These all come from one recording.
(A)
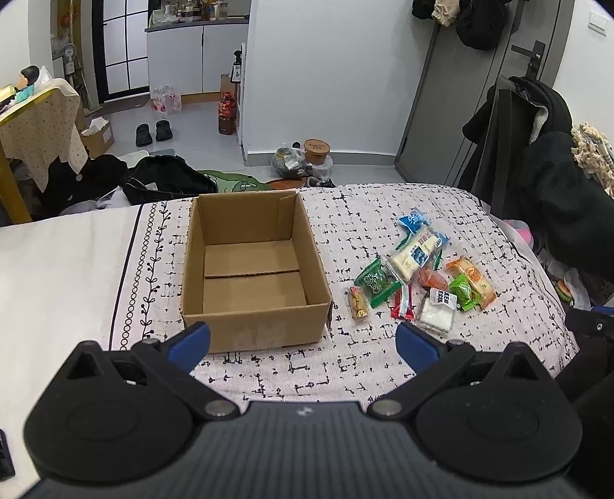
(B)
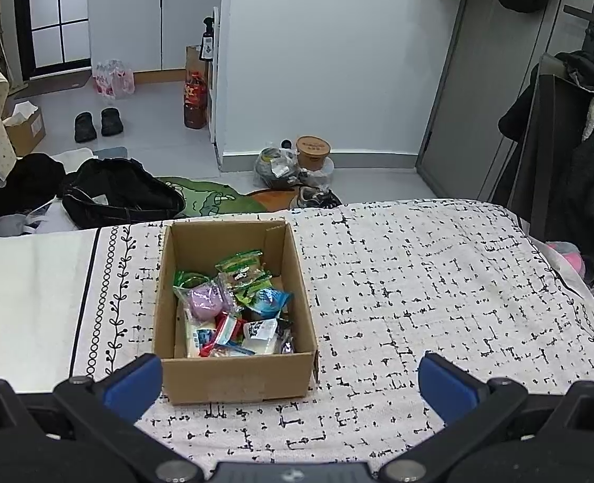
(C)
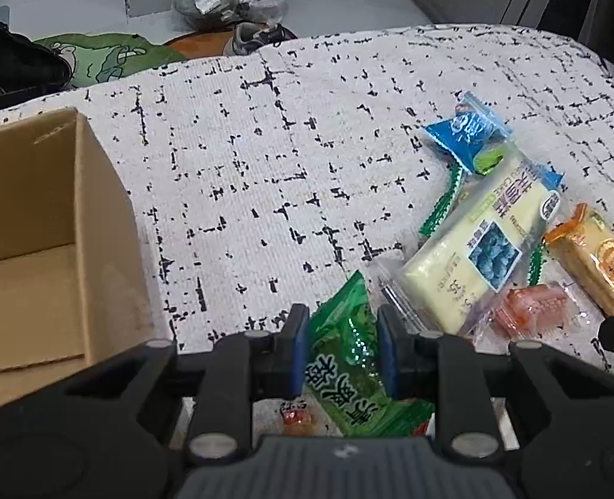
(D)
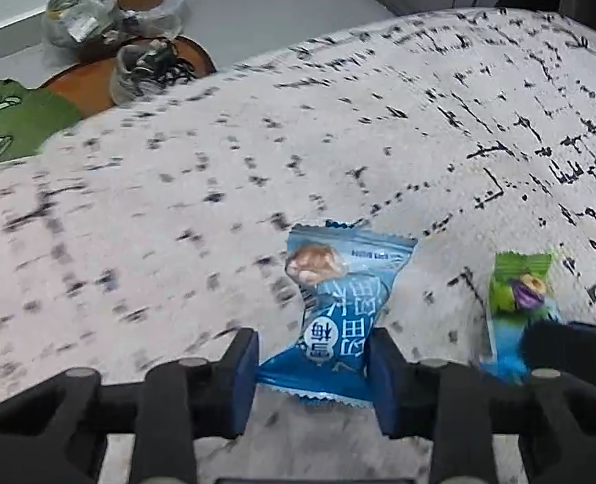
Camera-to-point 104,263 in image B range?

0.532 m

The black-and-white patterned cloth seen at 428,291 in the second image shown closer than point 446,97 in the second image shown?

Yes

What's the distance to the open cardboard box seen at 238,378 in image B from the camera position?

0.358 m

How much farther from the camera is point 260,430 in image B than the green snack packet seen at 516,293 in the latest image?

0.206 m

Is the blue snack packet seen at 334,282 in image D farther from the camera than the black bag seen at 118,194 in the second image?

No

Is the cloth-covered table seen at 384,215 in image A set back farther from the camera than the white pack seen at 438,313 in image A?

Yes

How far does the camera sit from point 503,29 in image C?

0.400 m

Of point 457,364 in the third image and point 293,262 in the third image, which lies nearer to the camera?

Point 457,364 in the third image

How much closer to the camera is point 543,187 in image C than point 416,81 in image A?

1.051 m

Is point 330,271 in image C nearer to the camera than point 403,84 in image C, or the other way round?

Point 330,271 in image C

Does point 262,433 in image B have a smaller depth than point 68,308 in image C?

No

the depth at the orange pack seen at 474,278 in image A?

0.430 m

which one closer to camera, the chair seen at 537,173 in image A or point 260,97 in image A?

The chair seen at 537,173 in image A

